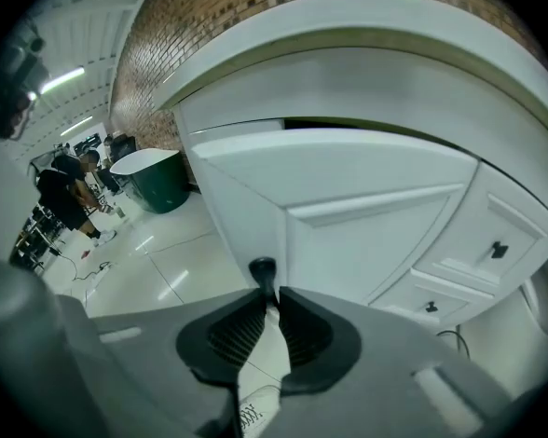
Operator: Along the viewing direction, how far away is the point at (264,119)?
A) 21 cm
B) 39 cm
C) 11 cm
Robot: A
Operator: From where this photo was taken, how far away is the point at (256,100)?
A) 12 cm
B) 19 cm
Robot: B
Operator: Identify the one closer to the camera: the point at (303,116) or the point at (192,130).
A) the point at (192,130)
B) the point at (303,116)
Robot: B
Operator: camera to the point at (227,95) distance pls
A) 11 cm
B) 20 cm
Robot: B
Operator: From the camera's viewpoint, is the point at (351,107) closer in than the point at (155,287)?
A) No
B) Yes
Robot: B
